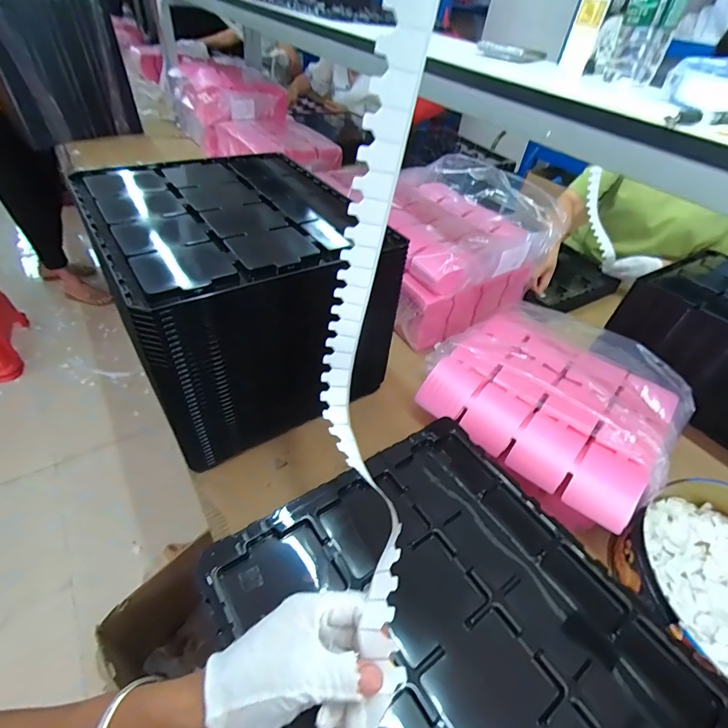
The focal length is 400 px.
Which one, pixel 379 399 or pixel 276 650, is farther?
pixel 379 399

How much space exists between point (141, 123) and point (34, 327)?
3.131ft

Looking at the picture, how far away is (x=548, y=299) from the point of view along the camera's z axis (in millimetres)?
948

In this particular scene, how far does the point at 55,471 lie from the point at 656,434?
1.594m

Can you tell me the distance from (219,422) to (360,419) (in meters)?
0.256

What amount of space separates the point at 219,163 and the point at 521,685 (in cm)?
80.9

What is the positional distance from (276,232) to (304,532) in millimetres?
360

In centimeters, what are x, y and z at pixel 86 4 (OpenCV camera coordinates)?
(-87.1, -112.8, 125.5)

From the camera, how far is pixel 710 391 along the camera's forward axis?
69.0 centimetres

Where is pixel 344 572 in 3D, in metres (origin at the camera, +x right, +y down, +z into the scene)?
(-0.018, 0.197, 0.376)

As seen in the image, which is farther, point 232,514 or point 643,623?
point 232,514

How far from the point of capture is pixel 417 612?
15.92 inches

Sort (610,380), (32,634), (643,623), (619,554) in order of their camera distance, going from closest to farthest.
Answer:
1. (643,623)
2. (619,554)
3. (610,380)
4. (32,634)

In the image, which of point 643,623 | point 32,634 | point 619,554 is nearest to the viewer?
point 643,623

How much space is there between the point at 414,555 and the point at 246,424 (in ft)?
0.968

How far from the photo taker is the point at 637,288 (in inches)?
29.35

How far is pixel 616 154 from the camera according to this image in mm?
413

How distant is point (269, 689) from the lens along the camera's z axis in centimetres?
25.7

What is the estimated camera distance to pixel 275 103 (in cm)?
137.4

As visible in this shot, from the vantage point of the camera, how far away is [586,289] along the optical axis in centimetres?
97.4

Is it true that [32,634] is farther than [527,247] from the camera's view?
Yes

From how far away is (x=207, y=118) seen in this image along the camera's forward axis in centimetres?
128.2

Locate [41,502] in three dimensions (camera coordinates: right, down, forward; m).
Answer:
(-1.055, 0.455, 1.308)
